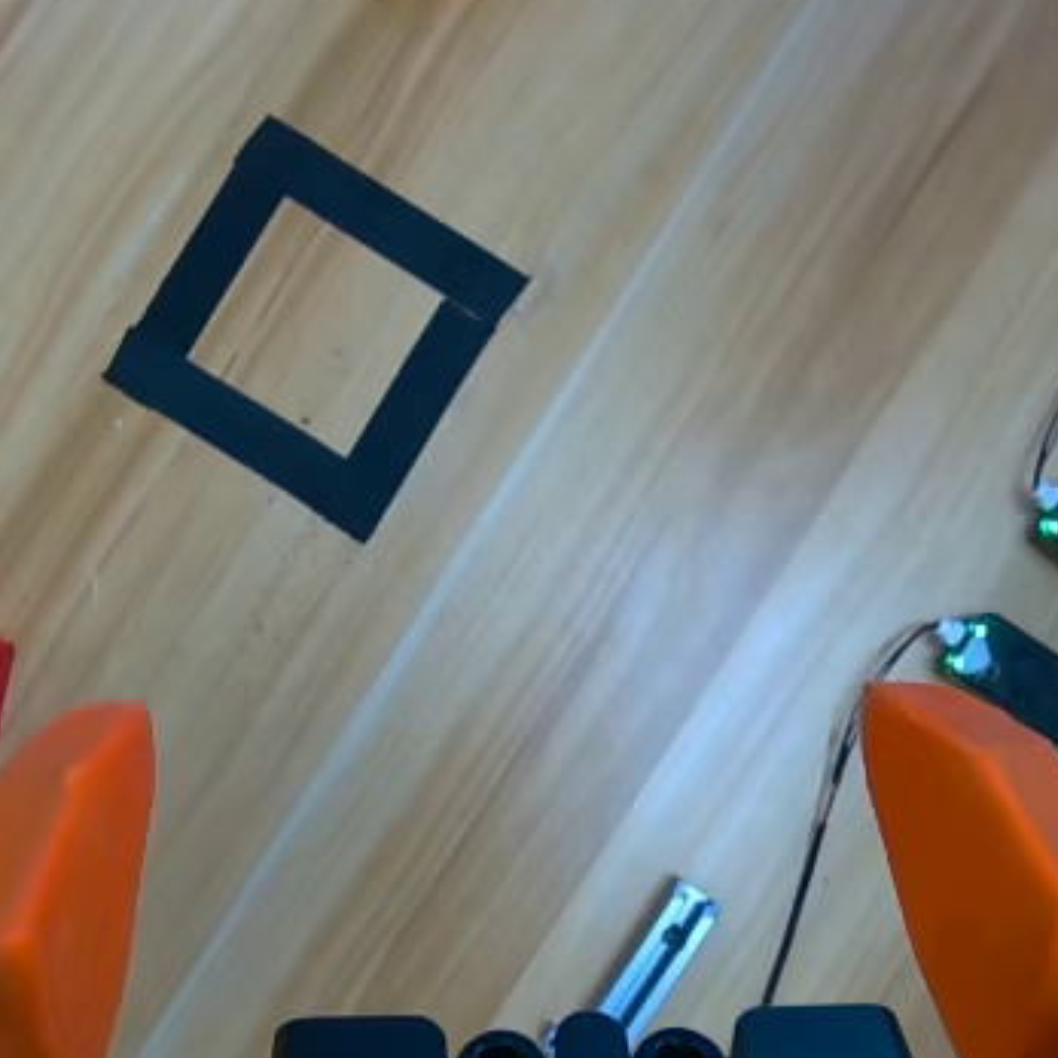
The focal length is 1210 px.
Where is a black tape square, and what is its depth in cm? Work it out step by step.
Location: (278, 166)
Edge pixels: (235, 455), (397, 197)
Span in pixels = sqrt((397 - 235)^2 + (455 - 197)^2) = 305 px
Actual span ≈ 9.9 cm
Depth = focal length * actual span / span in pixels = 1210 * 9.9 / 305 = 39.3 cm
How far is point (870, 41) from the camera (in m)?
0.38
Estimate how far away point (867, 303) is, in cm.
38.5
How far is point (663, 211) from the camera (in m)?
0.39
